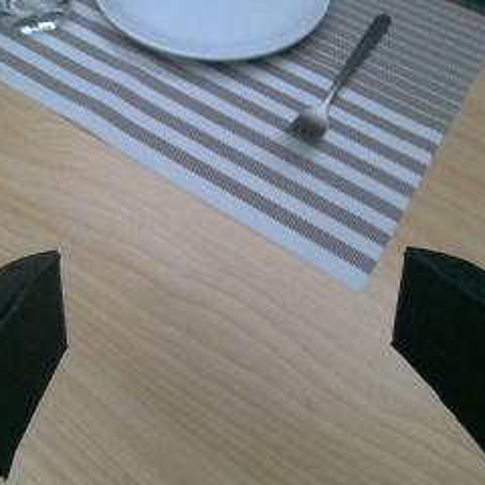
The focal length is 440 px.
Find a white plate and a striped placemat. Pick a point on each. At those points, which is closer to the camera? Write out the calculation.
White plate: pixel (199, 29), depth ≈ 35.7 cm
Striped placemat: pixel (192, 116), depth ≈ 32.1 cm
Comparison: 32.1 < 35.7
Closer: striped placemat
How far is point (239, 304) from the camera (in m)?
0.259
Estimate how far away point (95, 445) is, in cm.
22.4
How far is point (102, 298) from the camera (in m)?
0.259
